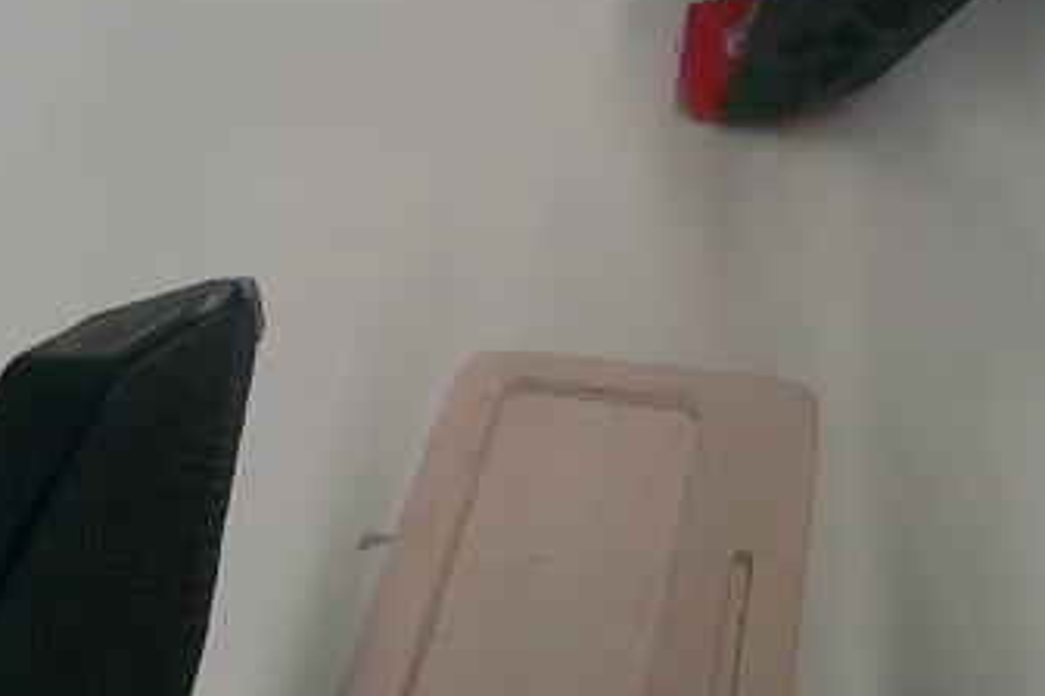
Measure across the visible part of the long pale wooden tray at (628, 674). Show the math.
True span ≈ 6.0 cm
Edge pixels: (361, 646), (791, 691)
Span in the image = √((791 - 361)² + (691 - 646)²) = 432 px
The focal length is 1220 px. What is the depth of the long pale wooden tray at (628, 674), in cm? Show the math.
Depth = focal length × true span / span in the image = 1220 × 6.0 / 432 = 16.9 cm
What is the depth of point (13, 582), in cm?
6.2
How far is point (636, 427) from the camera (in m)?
0.196
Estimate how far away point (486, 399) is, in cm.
20.3
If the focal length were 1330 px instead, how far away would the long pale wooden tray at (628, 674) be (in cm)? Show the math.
Depth = focal length × true span / span in the image = 1330 × 6.0 / 432 = 18.5 cm
